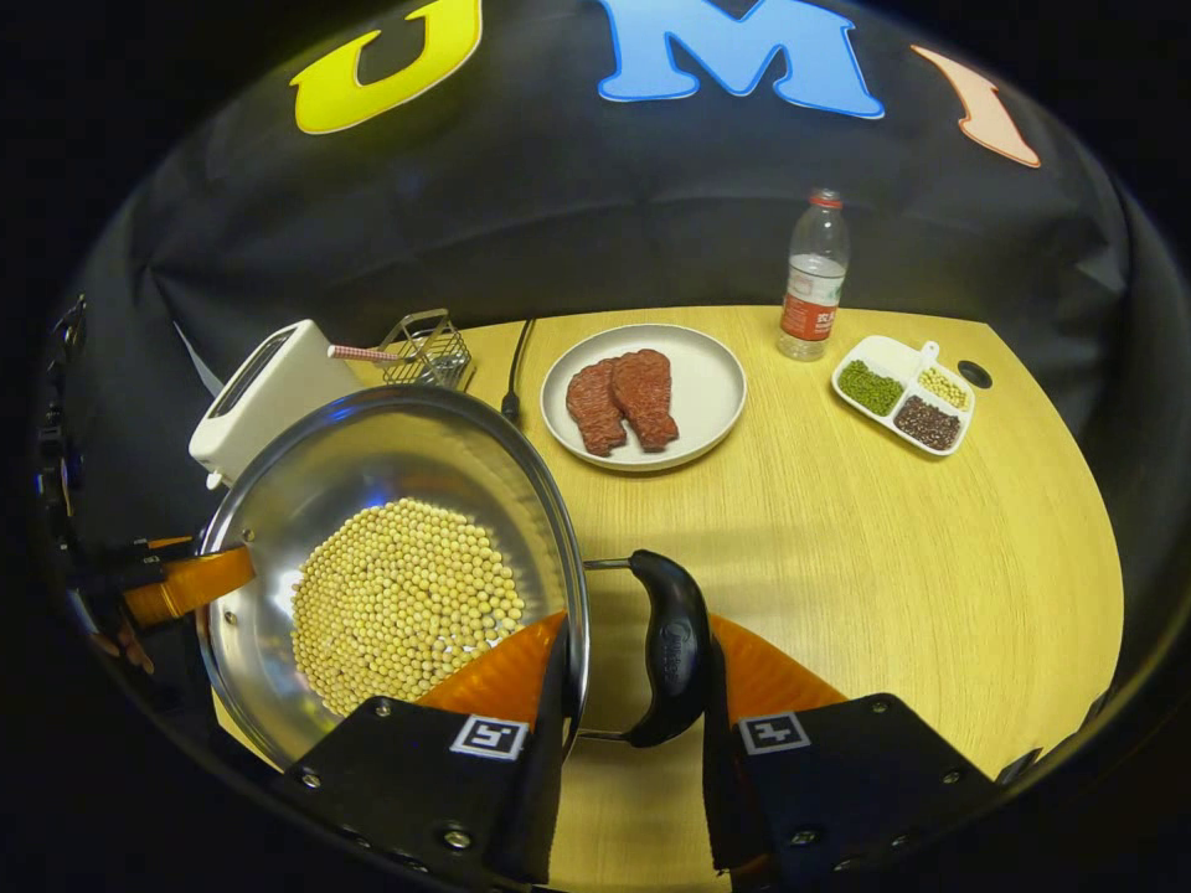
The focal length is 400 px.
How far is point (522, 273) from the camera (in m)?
0.47
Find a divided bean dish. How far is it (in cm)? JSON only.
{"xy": [888, 357], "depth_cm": 38.2}
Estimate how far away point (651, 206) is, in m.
0.39
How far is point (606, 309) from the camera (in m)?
0.53
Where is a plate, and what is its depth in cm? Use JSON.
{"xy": [706, 370], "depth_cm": 41.6}
